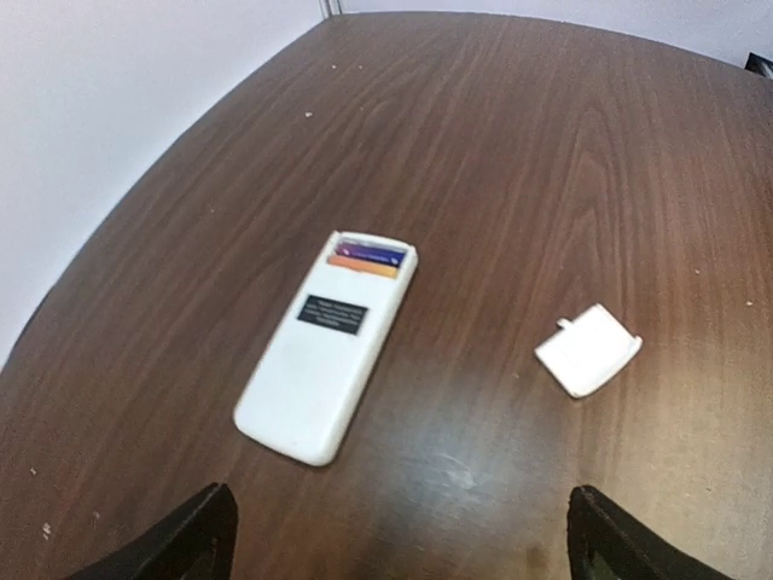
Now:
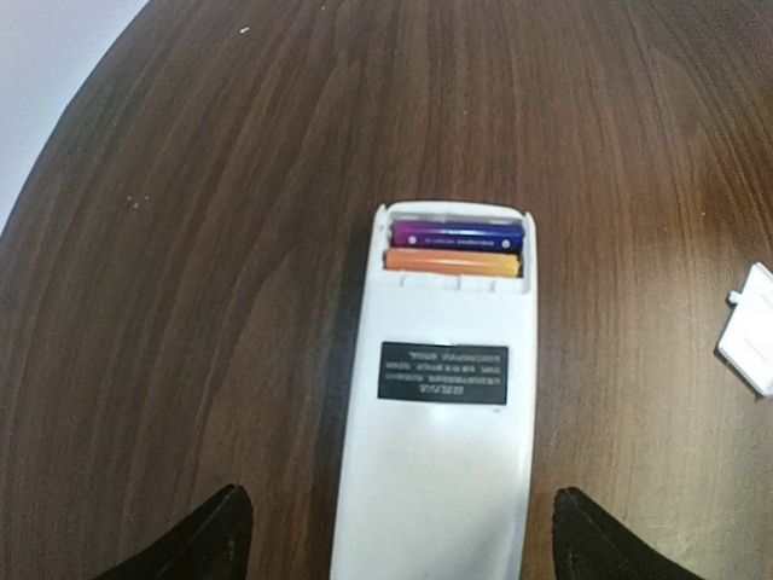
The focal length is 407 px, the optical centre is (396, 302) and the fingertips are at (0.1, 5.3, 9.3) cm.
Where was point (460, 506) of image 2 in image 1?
[314, 383]
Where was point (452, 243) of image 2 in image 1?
[365, 256]
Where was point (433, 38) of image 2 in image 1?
[418, 141]
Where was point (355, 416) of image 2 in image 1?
[281, 325]
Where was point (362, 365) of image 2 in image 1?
[295, 303]
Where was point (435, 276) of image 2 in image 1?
[349, 269]
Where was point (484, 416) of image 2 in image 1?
[343, 338]
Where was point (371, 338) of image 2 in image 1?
[304, 291]
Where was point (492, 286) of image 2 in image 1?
[375, 279]
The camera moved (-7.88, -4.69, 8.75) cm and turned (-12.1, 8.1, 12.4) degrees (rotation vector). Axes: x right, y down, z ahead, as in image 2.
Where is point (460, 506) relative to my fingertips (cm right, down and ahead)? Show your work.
Same point in image 1: (314, 383)
Lens distortion: noticeable, but triangulation still works here
With the camera's turn undone = (314, 383) rotated by (12.1, -8.1, -12.4) degrees = (266, 320)
Disparity in x = 266 - 460 = -194 px
Pixels from centre = 266 - 396 = -130 px
Depth = (focal length × move right - pixels from centre × move ahead) / disparity = (407 × (-7.88) - (-130) × 8.75) / (-194) = (-3207.16 - (-1137.5)) / (-194) = -2069.66 / (-194) = 10.7 cm
Right of the camera ≈ 1.9 cm
Down from the camera ≈ 5.9 cm
Offset = (right, down, depth) - fingertips = (1.9, 5.9, 10.7) - (0.1, 5.3, 9.3) = (1.8, 0.6, 1.4) cm
Between the fingers? maybe
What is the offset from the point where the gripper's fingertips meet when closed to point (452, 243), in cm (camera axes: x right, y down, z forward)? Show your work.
Same point in image 1: (365, 256)
Lens distortion: small
With the camera's turn undone = (365, 256) rotated by (12.1, -8.1, -12.4) degrees = (284, 179)
Disparity in x = 284 - 452 = -168 px
Pixels from centre = 284 - 396 = -112 px
Depth = (focal length × move right - pixels from centre × move ahead) / disparity = (407 × (-7.88) - (-112) × 8.75) / (-168) = (-3207.16 - (-980)) / (-168) = -2227.16 / (-168) = 13.3 cm
Right of the camera = (x - centre x) × depth / focal length = (452 - 396) × 13.3 / 407 = 1.8 cm
Down from the camera = (y - centre y) × depth / focal length = (243 - 302) × 13.3 / 407 = -1.9 cm
Offset = (right, down, depth) - fingertips = (1.8, -1.9, 13.3) - (0.1, 5.3, 9.3) = (1.7, -7.2, 4.0) cm
Between the fingers? no
